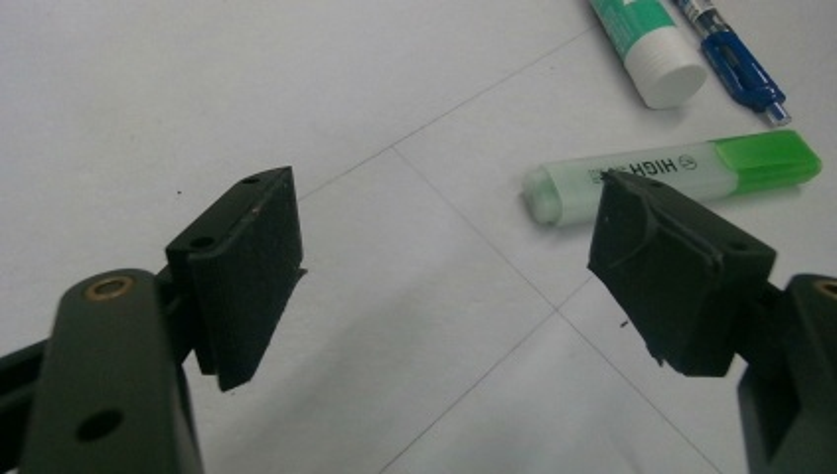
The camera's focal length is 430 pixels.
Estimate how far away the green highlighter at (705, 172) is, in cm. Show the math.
Real size ≈ 12.1 cm
Endpoints: (524, 199), (817, 157)
Size in pixels = √((817 − 524)² + (199 − 157)²) = 296 px
Depth = focal length × real size ÷ size in pixels = 430 × 12.1 ÷ 296 = 17.6 cm
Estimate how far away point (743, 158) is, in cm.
16.9
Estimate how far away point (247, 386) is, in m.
0.13
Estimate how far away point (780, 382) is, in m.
0.06
